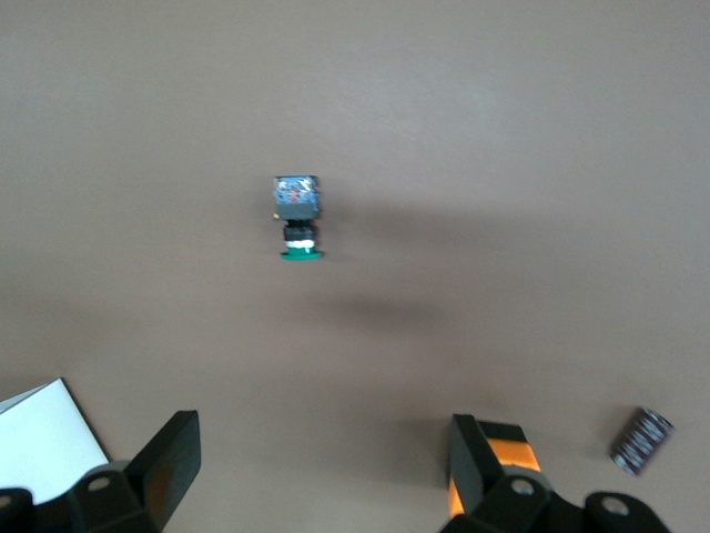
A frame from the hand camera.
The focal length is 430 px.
1. closer one? the point at (484,275) / the point at (312,423)
the point at (484,275)
2. From where the camera sits, does the point at (620,67) lie nearer than the point at (199,413)? (yes/no)
yes
3. Range to the point at (44,272)? Give it in inches.
18.4 inches
4. From this vantage point, how far off is the point at (79,101)? Give it in inches.
16.4 inches
5. i need the depth for the point at (650,174)
Give it in inches.
14.9 inches
6. Can you estimate how far the point at (44,272) is from the point at (484,275)? Give it in inches.
18.5 inches
7. What is the distance between the point at (312,423) and the point at (620,67), measured point to point? Give it in inches.
17.9 inches
